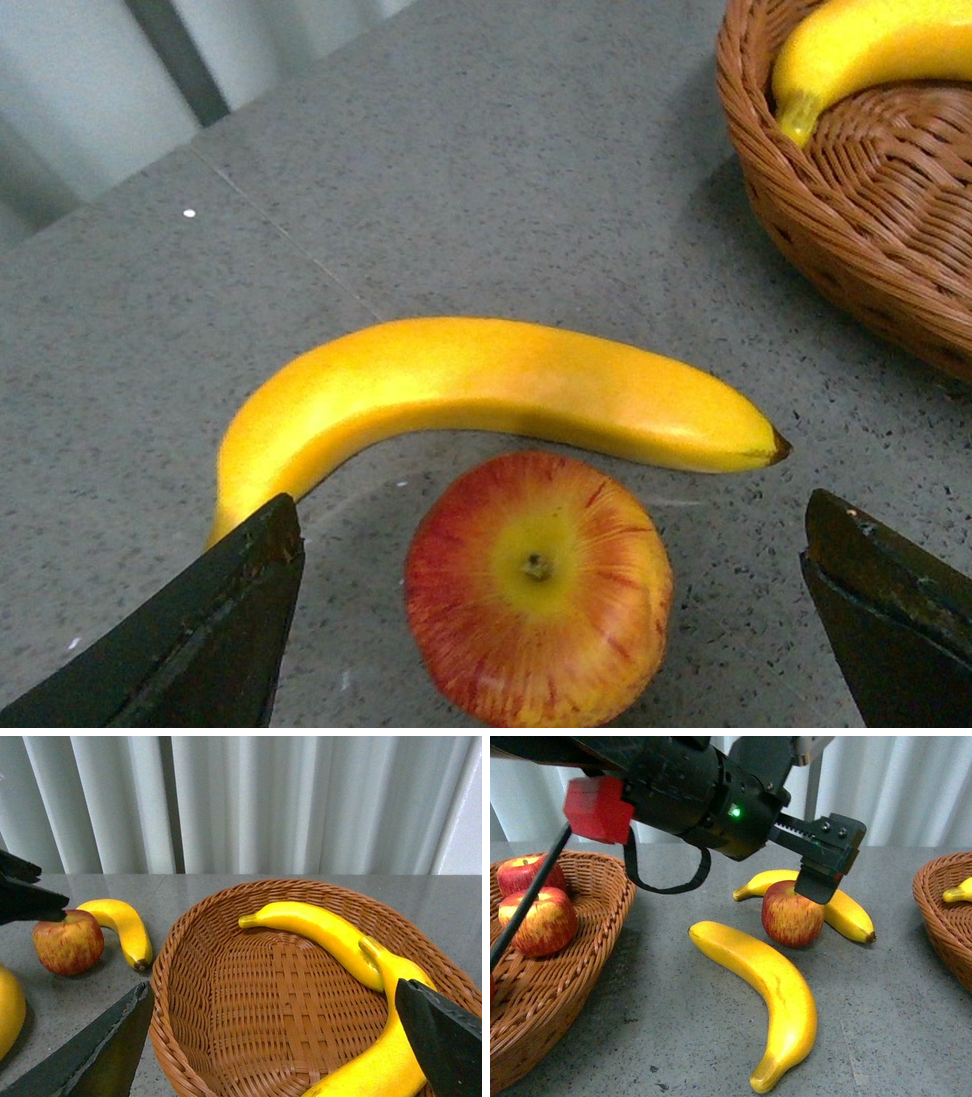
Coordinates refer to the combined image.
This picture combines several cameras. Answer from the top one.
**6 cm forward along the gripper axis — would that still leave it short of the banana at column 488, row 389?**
yes

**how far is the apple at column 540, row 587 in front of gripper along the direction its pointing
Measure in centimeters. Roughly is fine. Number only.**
2

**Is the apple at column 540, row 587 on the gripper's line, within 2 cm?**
no

